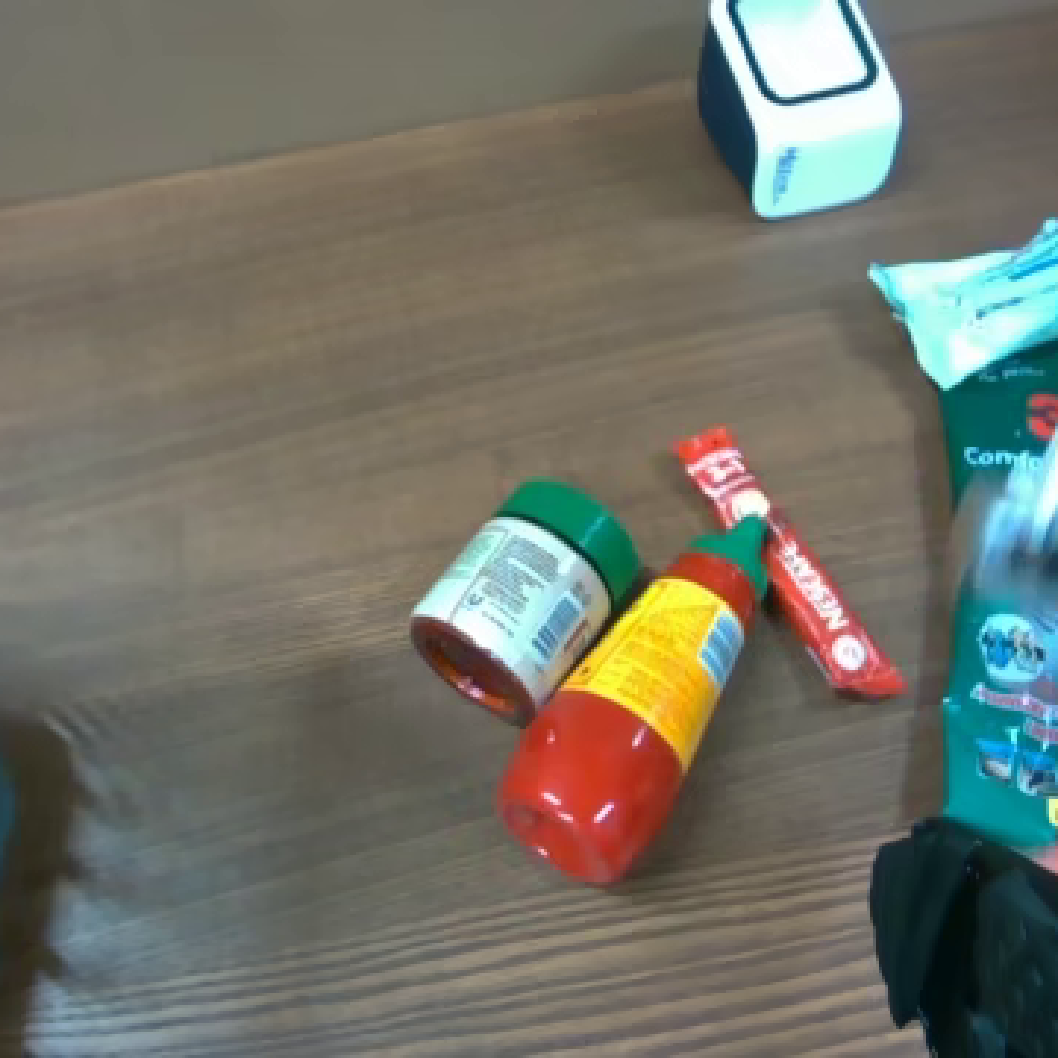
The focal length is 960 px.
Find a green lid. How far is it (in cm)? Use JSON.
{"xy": [551, 504], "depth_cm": 39.8}
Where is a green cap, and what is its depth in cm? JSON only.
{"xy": [733, 545], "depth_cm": 42.3}
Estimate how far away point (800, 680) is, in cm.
41.8
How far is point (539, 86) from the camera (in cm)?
64.1
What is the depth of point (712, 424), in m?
0.49
